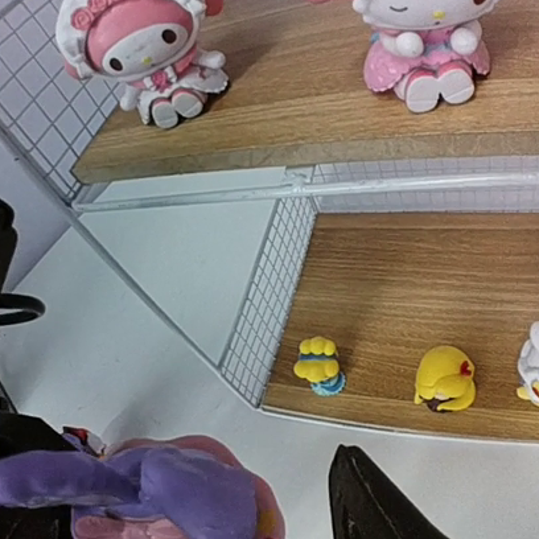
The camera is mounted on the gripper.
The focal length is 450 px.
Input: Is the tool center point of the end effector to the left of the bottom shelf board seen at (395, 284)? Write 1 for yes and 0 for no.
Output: 1
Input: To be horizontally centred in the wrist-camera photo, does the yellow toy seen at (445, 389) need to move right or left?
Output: left
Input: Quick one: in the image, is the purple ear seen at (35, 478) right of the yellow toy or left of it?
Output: left
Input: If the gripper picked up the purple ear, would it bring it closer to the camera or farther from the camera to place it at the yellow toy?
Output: farther
